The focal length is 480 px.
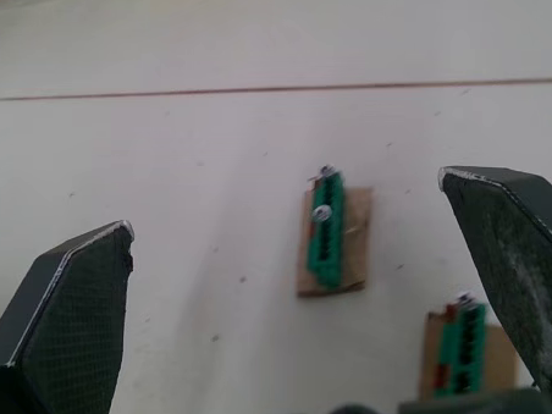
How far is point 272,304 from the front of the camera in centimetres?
18.4

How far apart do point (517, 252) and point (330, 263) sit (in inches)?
4.20

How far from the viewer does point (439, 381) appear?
0.491 feet

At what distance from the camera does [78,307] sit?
7.5cm

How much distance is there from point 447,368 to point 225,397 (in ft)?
0.243

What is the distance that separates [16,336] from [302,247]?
0.139m

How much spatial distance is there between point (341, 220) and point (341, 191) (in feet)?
0.046

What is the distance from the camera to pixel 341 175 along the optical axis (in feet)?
0.681

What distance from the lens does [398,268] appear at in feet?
0.594

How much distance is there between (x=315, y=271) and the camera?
0.600 feet

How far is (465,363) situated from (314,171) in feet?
0.325

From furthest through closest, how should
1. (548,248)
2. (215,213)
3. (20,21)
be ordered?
(20,21) > (215,213) > (548,248)

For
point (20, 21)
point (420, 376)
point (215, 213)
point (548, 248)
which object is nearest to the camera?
point (548, 248)

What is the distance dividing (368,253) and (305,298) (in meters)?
0.030

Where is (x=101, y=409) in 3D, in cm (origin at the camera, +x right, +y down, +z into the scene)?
(-2.8, 3.3, 7.7)

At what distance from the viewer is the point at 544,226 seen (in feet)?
0.229

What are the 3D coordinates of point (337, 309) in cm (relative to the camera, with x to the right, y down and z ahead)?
(2.2, 3.7, 17.7)

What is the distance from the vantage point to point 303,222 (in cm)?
20.1

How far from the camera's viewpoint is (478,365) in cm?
14.9

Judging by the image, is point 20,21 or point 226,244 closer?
point 226,244

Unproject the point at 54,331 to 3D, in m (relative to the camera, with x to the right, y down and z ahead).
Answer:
(-0.032, 0.018, 0.067)
